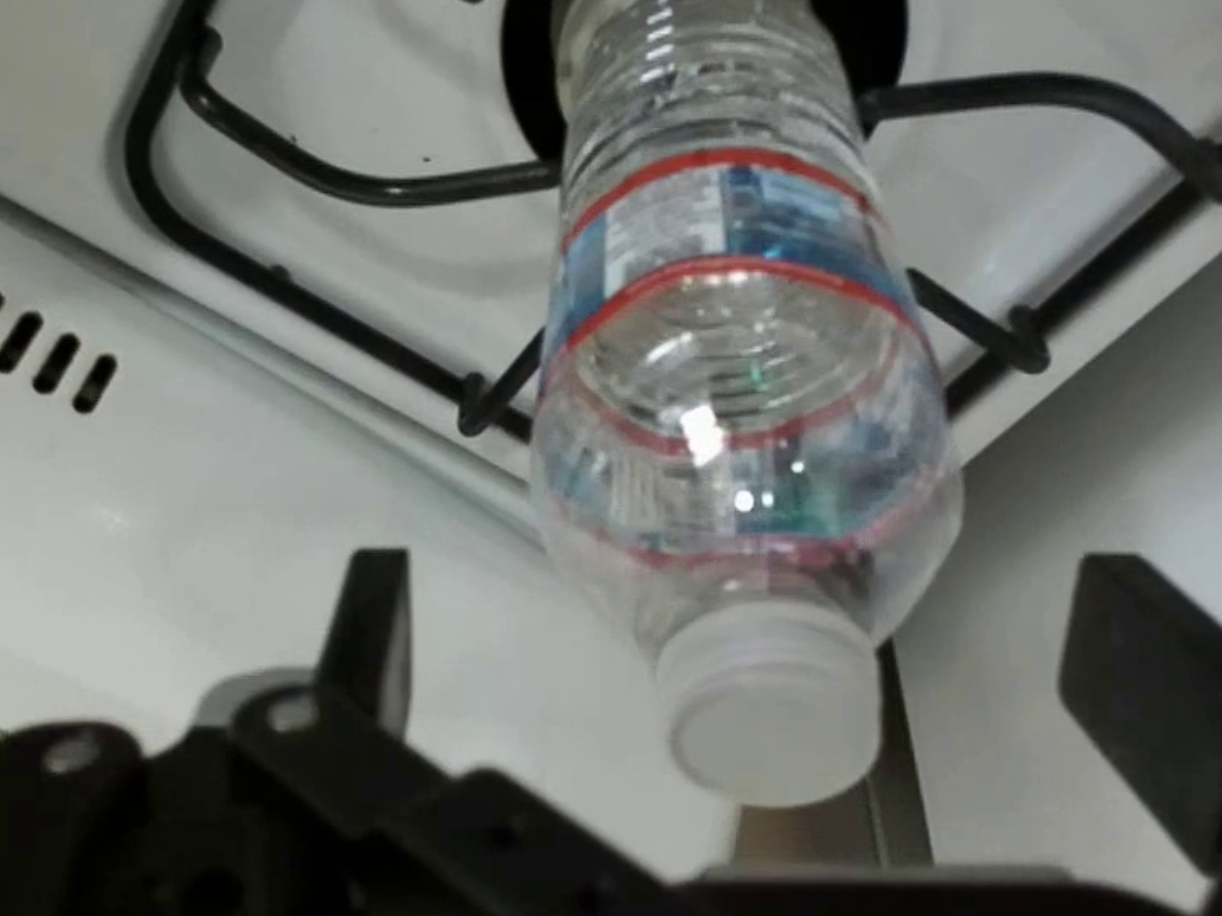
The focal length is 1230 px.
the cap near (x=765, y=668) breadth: 26 mm
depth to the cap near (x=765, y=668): 148 mm
